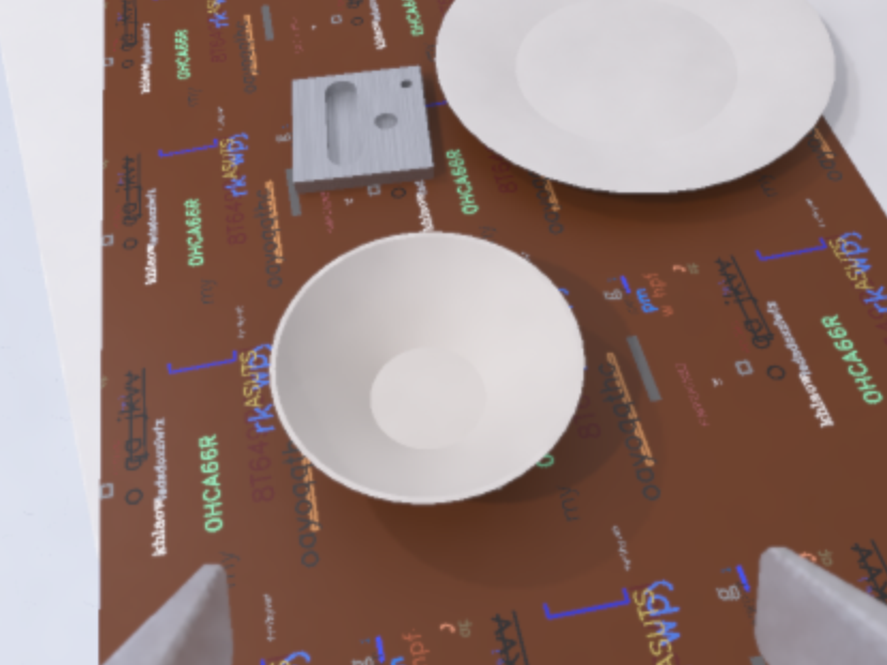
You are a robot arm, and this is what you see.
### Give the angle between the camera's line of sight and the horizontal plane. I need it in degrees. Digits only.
58

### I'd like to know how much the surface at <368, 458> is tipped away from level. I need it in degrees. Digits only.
44

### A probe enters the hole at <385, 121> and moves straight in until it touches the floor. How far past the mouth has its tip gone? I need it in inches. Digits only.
0.2

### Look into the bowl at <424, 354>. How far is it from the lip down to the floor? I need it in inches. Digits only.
1.5

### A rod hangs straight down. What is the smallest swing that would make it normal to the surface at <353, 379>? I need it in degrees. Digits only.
42

